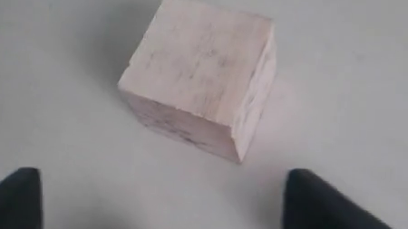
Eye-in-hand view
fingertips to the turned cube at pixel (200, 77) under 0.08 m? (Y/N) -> N
